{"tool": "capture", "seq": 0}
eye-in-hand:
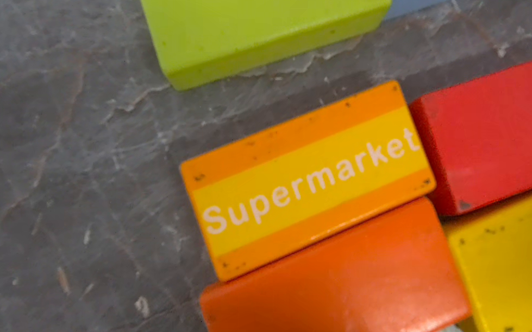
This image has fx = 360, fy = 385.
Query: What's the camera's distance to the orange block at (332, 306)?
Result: Roughly 0.084 meters.
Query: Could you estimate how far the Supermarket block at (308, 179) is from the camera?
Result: Roughly 0.088 meters.
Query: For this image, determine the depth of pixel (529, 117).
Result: Roughly 0.089 meters.
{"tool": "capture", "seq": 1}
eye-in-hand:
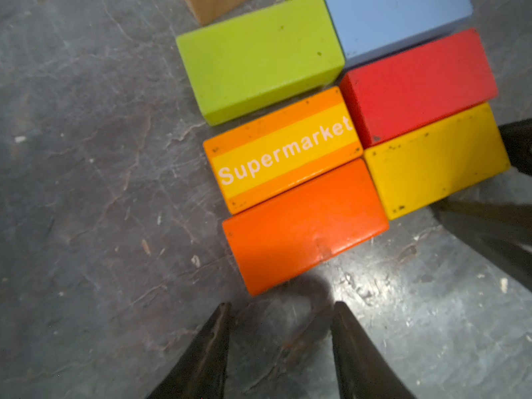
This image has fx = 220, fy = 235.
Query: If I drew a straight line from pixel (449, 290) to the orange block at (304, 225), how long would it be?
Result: Roughly 0.080 meters.
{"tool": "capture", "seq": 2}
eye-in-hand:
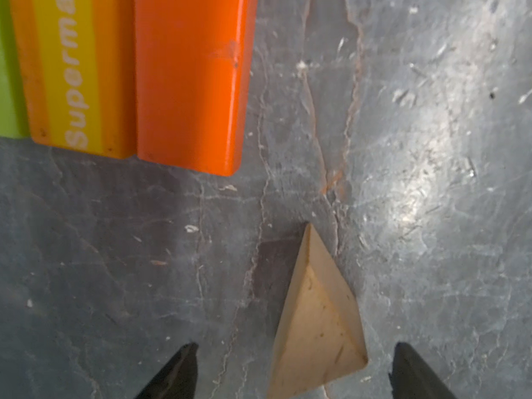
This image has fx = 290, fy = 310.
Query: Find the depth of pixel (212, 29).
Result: Roughly 0.076 meters.
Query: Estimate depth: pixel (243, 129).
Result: Roughly 0.098 meters.
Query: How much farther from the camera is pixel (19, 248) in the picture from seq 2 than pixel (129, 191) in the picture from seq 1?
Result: 0.029 meters.
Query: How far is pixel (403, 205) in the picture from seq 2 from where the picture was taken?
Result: Roughly 0.099 meters.
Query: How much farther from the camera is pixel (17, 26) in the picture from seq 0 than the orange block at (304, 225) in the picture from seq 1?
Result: 0.020 meters.
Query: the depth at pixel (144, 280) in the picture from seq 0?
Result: Roughly 0.100 meters.
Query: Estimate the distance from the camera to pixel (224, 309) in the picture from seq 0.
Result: Roughly 0.084 meters.
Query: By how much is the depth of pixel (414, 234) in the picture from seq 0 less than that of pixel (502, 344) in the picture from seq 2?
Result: 0.027 meters.
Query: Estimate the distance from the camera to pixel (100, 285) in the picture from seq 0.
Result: Roughly 0.100 meters.
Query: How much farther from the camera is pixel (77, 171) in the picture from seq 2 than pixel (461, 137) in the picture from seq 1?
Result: 0.025 meters.
